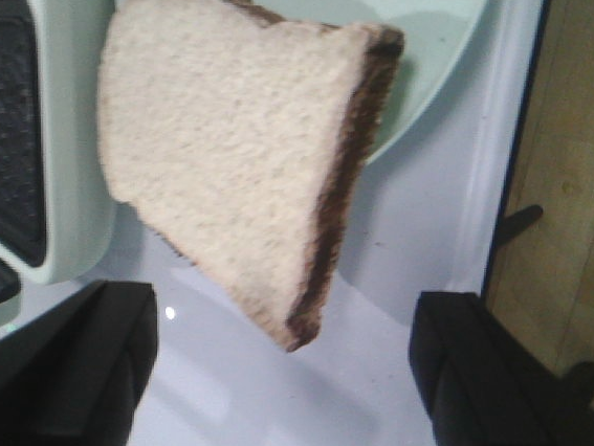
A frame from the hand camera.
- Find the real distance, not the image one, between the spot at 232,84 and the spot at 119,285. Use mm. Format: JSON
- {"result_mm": 92}
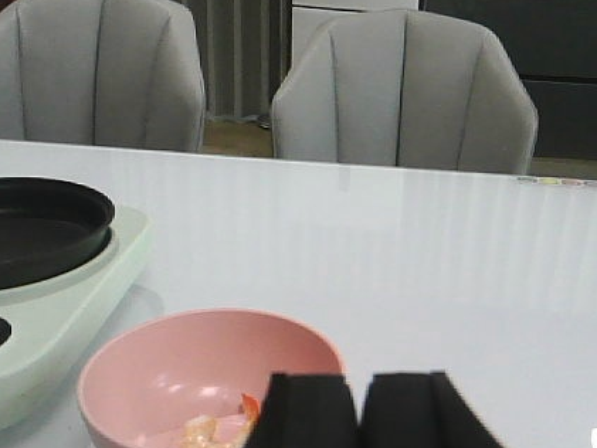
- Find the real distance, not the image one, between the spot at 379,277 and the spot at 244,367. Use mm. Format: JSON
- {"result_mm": 224}
